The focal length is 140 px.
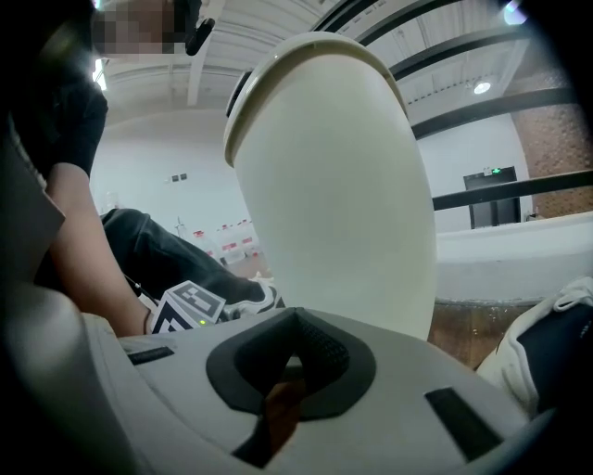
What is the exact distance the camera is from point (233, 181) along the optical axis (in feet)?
7.135

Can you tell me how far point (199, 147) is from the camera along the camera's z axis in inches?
73.80

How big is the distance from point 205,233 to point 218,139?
1.702 m

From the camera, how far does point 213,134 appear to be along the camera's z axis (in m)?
2.002

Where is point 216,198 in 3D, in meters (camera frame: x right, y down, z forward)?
(-1.258, -0.570, 2.003)

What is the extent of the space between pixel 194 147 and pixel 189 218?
1.230 metres

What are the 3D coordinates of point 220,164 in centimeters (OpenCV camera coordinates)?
(-129.0, -119.4, 206.3)

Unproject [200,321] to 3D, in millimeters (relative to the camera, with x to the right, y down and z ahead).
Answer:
(-94, 85, 110)

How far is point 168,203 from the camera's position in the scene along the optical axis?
5.274ft

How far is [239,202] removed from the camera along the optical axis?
2195 mm

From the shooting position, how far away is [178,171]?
1.696 m

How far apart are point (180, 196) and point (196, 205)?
0.302 meters

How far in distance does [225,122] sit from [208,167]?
3.520ft

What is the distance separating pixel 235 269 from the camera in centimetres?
169.2

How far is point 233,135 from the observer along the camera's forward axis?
0.447ft

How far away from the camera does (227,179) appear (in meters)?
2.117
